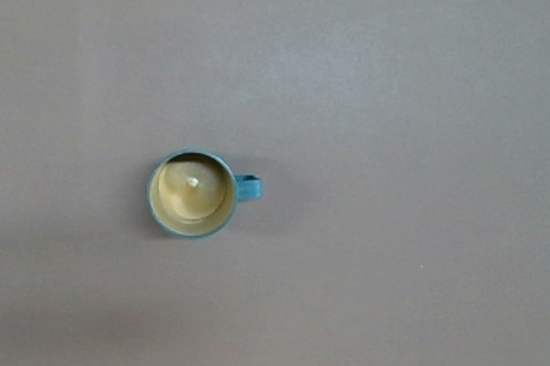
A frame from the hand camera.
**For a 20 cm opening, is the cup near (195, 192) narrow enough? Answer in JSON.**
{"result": true}

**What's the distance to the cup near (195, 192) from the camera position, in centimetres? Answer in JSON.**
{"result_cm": 61.7}

